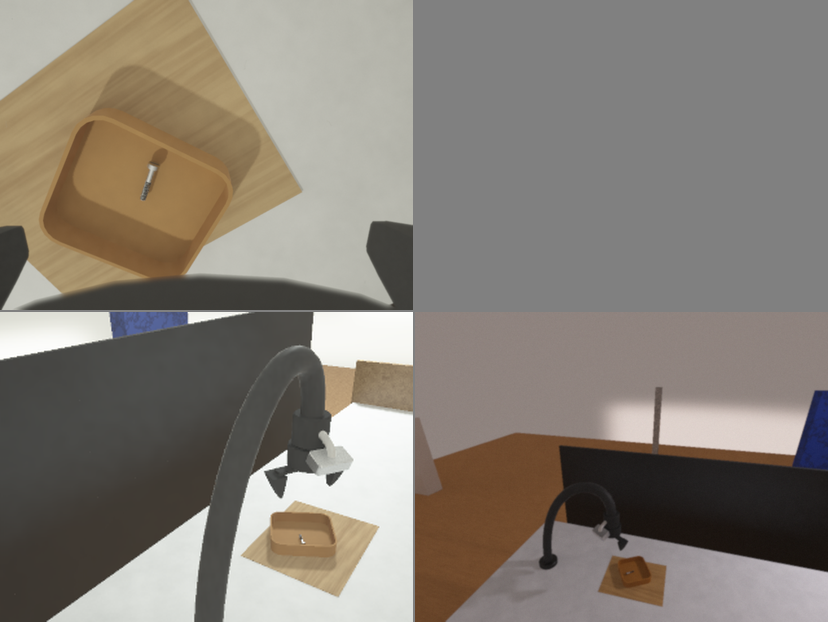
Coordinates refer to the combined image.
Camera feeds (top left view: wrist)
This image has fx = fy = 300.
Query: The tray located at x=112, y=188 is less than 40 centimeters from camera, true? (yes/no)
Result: Yes.
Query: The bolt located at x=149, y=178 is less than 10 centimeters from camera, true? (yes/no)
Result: No.
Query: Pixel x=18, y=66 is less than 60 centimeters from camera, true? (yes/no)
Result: Yes.
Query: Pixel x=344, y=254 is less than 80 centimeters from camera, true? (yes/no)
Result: Yes.
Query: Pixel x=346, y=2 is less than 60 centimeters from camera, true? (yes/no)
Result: Yes.
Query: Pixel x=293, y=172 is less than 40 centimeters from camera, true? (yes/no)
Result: Yes.
